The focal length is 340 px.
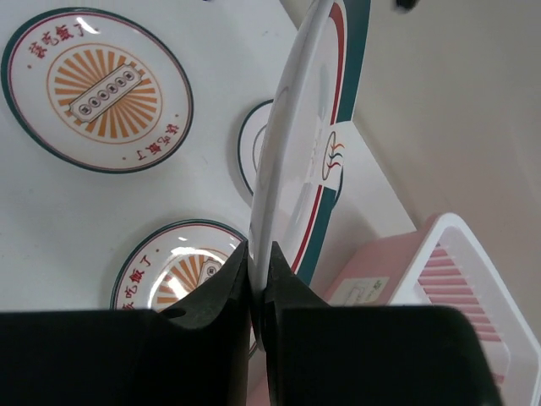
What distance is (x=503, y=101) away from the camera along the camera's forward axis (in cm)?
42.0

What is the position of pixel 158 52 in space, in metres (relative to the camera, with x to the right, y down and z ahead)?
(-0.133, -0.179, 0.389)

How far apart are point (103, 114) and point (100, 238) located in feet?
0.426

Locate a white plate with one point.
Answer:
(296,128)

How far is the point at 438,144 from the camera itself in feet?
1.672

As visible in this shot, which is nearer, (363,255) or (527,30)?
(527,30)

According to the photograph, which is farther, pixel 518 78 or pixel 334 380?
pixel 518 78

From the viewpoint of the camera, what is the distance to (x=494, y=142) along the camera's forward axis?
0.456 m

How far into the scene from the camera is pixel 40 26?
321 millimetres

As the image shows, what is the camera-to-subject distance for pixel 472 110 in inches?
17.69

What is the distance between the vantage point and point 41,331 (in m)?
0.033

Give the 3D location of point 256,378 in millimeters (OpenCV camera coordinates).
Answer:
(-3, 31, 60)

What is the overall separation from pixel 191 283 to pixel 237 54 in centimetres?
31.3

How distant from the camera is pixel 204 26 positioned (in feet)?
1.438

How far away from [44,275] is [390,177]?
1.742 ft

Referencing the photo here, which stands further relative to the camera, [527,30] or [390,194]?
[390,194]

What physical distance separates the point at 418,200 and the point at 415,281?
281mm

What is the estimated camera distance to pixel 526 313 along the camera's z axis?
597 millimetres
